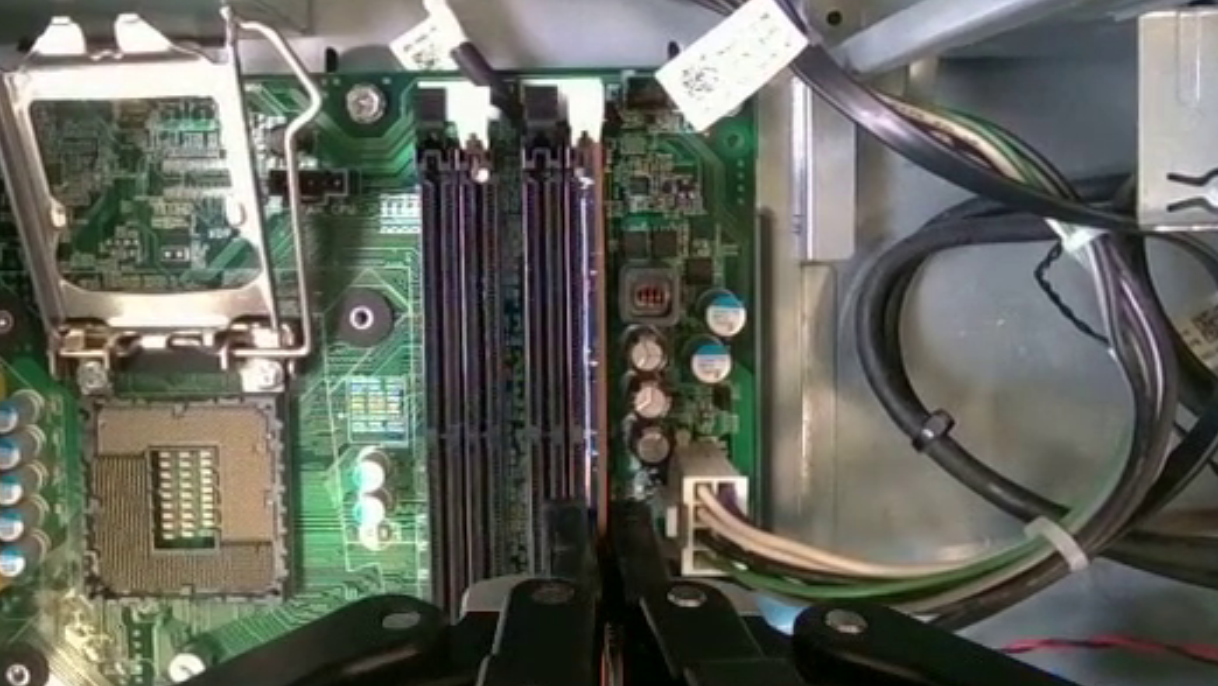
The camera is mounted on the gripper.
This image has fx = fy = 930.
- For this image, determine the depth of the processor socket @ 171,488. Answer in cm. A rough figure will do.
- Estimated at 19 cm.
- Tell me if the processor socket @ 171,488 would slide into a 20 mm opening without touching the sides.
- no
